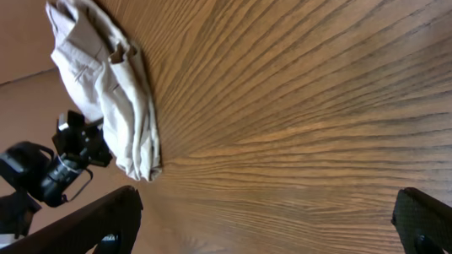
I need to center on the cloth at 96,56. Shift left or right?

left

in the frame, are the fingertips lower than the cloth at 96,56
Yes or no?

yes

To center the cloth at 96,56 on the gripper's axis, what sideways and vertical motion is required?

left: 24.9cm; down: 3.4cm

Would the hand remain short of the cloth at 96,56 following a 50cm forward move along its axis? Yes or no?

no

